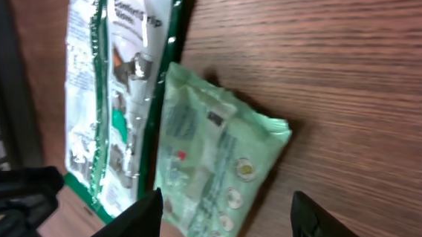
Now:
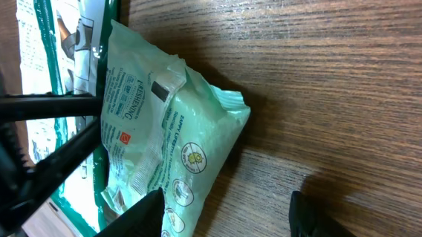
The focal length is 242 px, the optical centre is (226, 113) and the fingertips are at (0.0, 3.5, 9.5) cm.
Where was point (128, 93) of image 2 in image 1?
[185, 119]
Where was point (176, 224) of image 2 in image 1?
[227, 225]
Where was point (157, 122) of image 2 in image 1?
[211, 142]
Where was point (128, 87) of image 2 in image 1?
[185, 114]
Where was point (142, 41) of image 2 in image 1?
[197, 79]
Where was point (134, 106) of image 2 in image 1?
[189, 129]
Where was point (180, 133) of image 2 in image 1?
[232, 150]
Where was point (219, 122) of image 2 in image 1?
[265, 142]
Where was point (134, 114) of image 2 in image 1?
[190, 136]
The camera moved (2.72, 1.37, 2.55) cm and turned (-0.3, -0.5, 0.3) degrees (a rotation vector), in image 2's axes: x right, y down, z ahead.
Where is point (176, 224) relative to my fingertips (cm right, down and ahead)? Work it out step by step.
Same point in image 1: (227, 225)
Lens distortion: small
With the camera's turn undone = (227, 225) rotated by (0.3, 0.5, -0.3) degrees = (230, 223)
Shift in x = 230 - 176 = 54 px
Pixels from centre = 230 - 226 = 4 px
Depth = (focal length * move right - pixels from centre * move ahead) / shift = (242 * 2.72 - 4 * 2.55) / 54 = (658.24 - 10.2) / 54 = 648.04 / 54 = 12.0 cm
Right of the camera = (x - centre x) * depth / focal length = (176 - 226) * 12.0 / 242 = -2.5 cm
Down from the camera = (y - centre y) * depth / focal length = (224 - 113) * 12.0 / 242 = 5.5 cm
From the fingertips = (right, down, depth) - fingertips = (-2.5, 5.5, 12.0) - (0.0, 3.5, 9.5) = (-2.5, 2.0, 2.5) cm
Between the fingers? no
